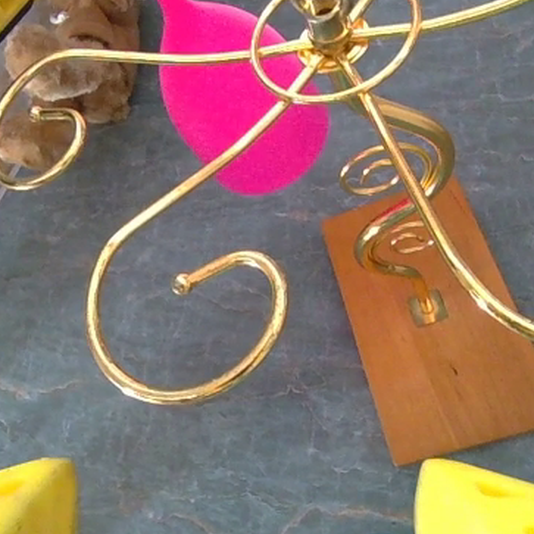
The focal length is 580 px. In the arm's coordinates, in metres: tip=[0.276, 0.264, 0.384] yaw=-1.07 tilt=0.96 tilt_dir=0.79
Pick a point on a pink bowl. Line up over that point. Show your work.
Pink bowl: pixel (233, 106)
Spot straight below the gripper: (441, 531)
Offset right in the picture ≈ -0.055 m
Offset up in the picture ≈ 0.197 m
Picture right, in the arm's axes = (cos(yaw), sin(yaw)) = (cos(-1.07), sin(-1.07)) = (0.480, -0.877)
Picture up, in the arm's axes = (-sin(yaw), cos(yaw)) = (0.877, 0.480)
Move = offset right × picture right + offset up × picture up = -0.055 × (0.480, -0.877) + 0.197 × (0.877, 0.480) = (0.146, 0.143) m
New position = tip + move = (0.276, 0.264) + (0.146, 0.143) = (0.422, 0.407) m
Distance to move = √(0.146² + 0.143²) = 0.204 m
Lined up before moving (within 0.02 m)? 0.204 ≥ 0.02, so no
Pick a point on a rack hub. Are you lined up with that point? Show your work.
Rack hub: pixel (321, 33)
Spot straight below the gripper: (441, 531)
Offset right in the picture ≈ 0.008 m, ignoring height (the point only appears left of the landing spot because of the viewpoint)
Offset up in the picture ≈ 0.142 m
Picture right, in the arm's axes = (cos(yaw), sin(yaw)) = (cos(-1.07), sin(-1.07)) = (0.480, -0.877)
Picture up, in the arm's axes = (-sin(yaw), cos(yaw)) = (0.877, 0.480)
Move = offset right × picture right + offset up × picture up = 0.008 × (0.480, -0.877) + 0.142 × (0.877, 0.480) = (0.128, 0.061) m
New position = tip + move = (0.276, 0.264) + (0.128, 0.061) = (0.404, 0.325) m
Distance to move = √(0.128² + 0.061²) = 0.142 m
Lined up (within 0.02 m)? 0.142 ≥ 0.02, so no
